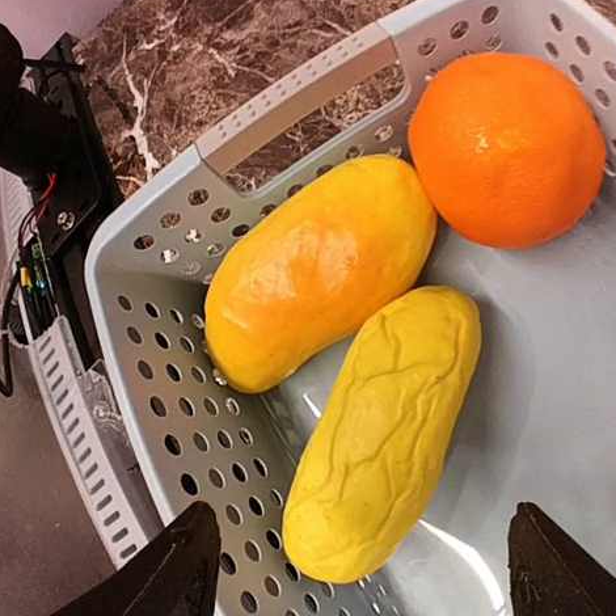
**Question:** how far to the basket located at [296, 97] from gripper tips in each direction
**Answer:** Left: 0.02 m / up: 0.09 m / forward: 0.10 m.

